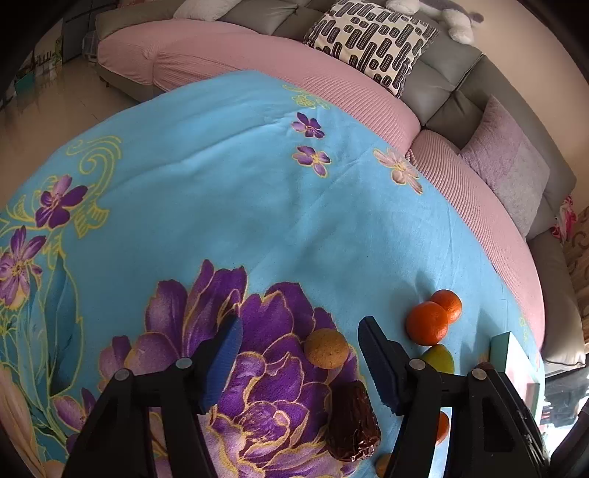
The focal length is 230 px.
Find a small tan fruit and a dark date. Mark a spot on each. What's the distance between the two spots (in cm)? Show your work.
Small tan fruit: pixel (326, 348), depth ≈ 11.7 cm
Dark date: pixel (351, 422), depth ≈ 10.1 cm
Difference in the image plane ≈ 4.7 cm
Depth difference = 11.7 − 10.1 = 1.6 cm
Distance = √(difference in the image plane² + depth difference²) = √(4.7² + 1.6²) = 5.0 cm
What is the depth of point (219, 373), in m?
0.076
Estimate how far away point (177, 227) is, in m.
0.128
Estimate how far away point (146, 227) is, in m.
0.119
